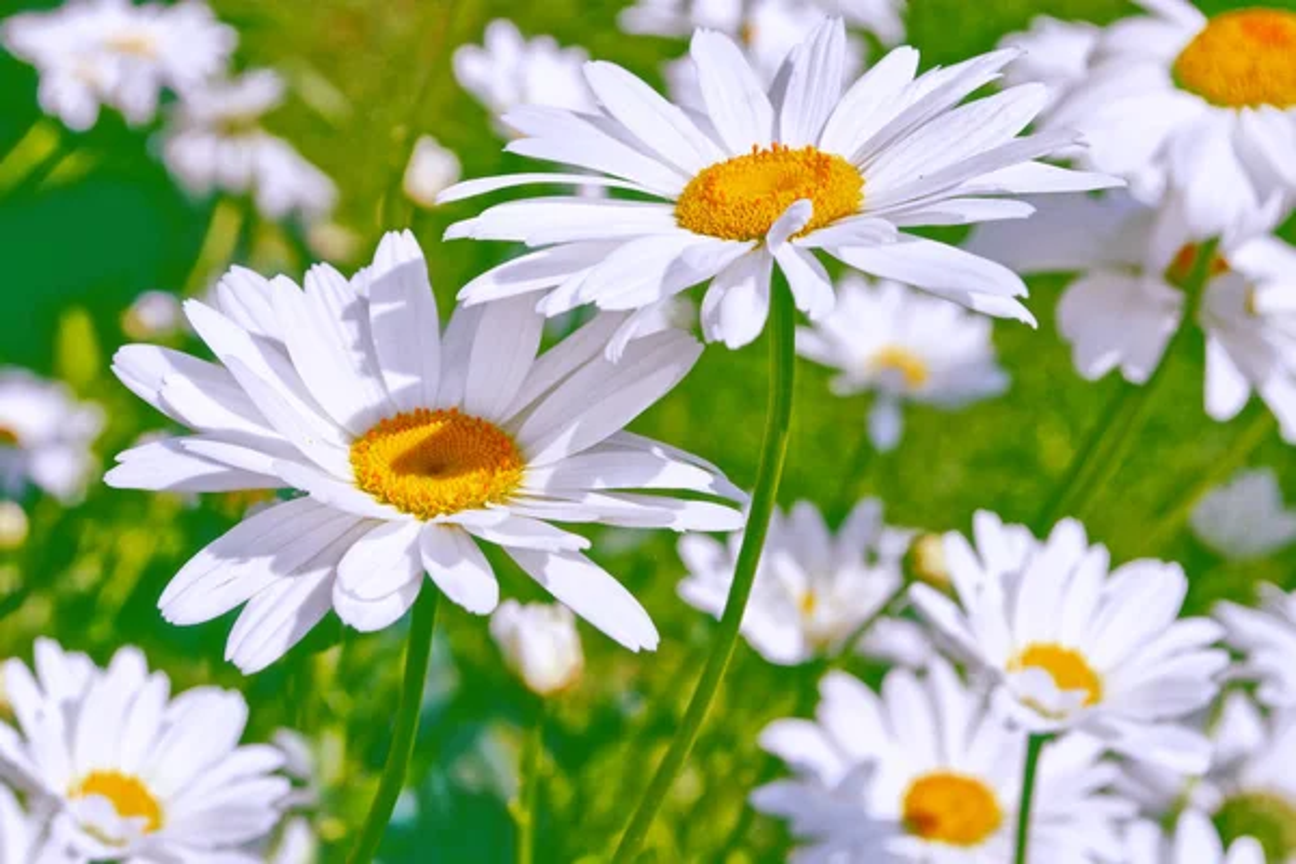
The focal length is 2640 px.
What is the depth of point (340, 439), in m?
0.26
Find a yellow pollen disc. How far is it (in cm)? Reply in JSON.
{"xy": [770, 193], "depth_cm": 25.5}
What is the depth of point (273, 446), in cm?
24.9
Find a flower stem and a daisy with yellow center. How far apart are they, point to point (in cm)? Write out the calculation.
Flower stem: pixel (1124, 415), depth ~ 33.2 cm
Daisy with yellow center: pixel (772, 189), depth ~ 25.6 cm
Gap across the image ~ 5.2 cm
Depth gap = 33.2 - 25.6 = 7.6 cm
Distance = sqrt(gap across the image**2 + depth gap**2) = sqrt(5.2**2 + 7.6**2) = 9.2 cm
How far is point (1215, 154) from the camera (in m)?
0.33
